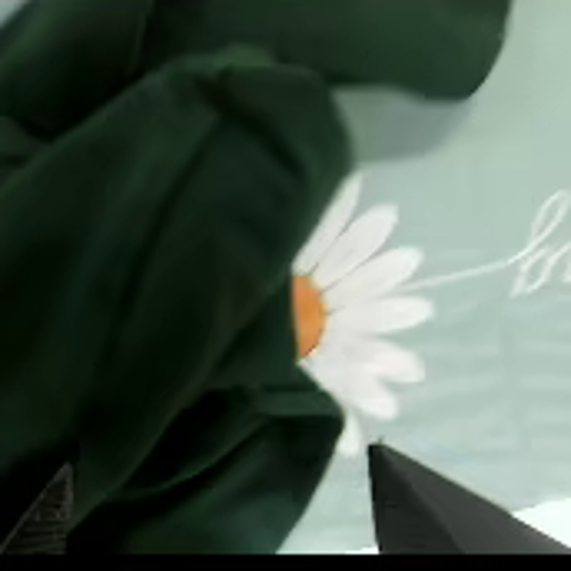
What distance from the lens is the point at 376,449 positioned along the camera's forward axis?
193 mm

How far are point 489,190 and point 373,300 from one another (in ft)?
0.211

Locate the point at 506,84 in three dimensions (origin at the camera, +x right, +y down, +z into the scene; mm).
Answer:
(87, -79, 314)

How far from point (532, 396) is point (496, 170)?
0.097 m

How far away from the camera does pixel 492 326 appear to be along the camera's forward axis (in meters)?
0.324

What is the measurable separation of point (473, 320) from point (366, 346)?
46 millimetres

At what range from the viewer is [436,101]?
0.305 m

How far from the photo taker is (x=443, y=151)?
312 mm

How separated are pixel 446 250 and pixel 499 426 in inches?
3.13

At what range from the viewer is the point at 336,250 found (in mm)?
306

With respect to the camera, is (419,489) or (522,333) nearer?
(419,489)

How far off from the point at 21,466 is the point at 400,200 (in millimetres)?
193

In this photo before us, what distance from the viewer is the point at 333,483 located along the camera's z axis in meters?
0.315

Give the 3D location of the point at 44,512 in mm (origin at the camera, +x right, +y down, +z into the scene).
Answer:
(-52, 49, 160)

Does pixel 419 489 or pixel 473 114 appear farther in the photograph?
pixel 473 114

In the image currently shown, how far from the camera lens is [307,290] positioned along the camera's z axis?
302 mm

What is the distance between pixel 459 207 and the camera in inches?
12.43

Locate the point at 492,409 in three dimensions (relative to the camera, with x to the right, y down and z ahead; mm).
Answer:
(87, 53, 329)

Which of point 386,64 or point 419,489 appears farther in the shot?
point 386,64

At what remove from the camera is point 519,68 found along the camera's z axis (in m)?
0.315

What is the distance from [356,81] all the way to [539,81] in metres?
0.081
